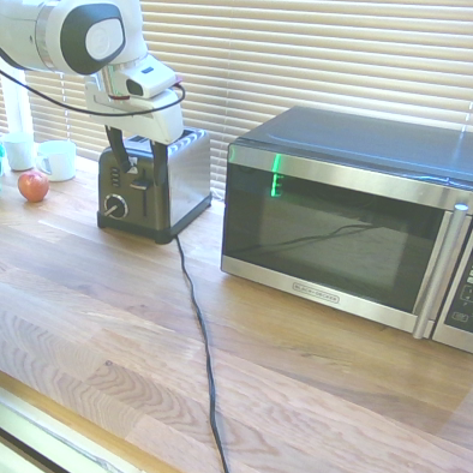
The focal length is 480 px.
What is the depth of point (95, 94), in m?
0.800
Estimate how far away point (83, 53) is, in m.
0.602
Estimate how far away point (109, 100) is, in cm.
78.2
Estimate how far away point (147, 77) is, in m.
0.687
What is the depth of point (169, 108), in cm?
70.5
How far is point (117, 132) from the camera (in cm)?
82.9
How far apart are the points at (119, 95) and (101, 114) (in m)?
0.091
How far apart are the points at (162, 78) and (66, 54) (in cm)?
14.9
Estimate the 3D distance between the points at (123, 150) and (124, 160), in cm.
1.9
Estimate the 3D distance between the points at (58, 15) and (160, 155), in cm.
26.5
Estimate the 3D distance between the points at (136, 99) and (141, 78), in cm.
3.7
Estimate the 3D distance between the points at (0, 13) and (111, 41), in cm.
15.0
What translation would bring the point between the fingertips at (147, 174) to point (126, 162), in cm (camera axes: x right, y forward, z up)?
-3.8, 0.8, 2.3
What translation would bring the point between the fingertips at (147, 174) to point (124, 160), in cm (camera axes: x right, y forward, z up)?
-4.1, 0.3, 2.7
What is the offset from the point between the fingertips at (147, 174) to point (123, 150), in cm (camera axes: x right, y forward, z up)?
-4.2, -0.9, 4.1
